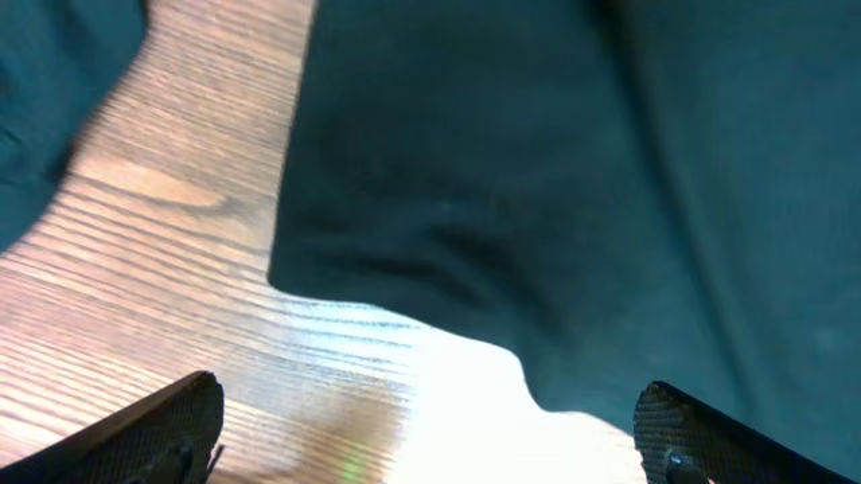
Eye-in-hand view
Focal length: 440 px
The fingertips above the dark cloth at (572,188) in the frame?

no

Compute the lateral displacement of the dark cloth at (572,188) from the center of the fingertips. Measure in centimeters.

5 right

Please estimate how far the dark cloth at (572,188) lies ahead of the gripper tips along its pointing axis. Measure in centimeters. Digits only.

9

